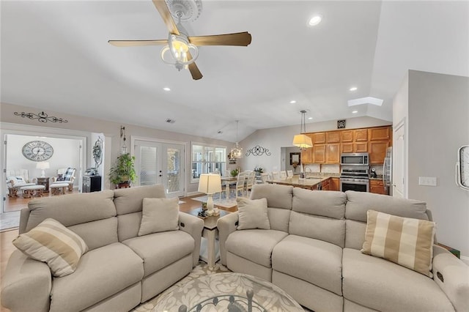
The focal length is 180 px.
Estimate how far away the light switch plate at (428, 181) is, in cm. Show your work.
Opposite edges: (418, 180), (437, 181)
Actual size ≈ 26.6 cm
Apparent size = √((437 − 418)² + (181 − 180)²) = 19 px
Depth = focal length × actual size / apparent size = 180 × 26.6 / 19 = 252.0 cm
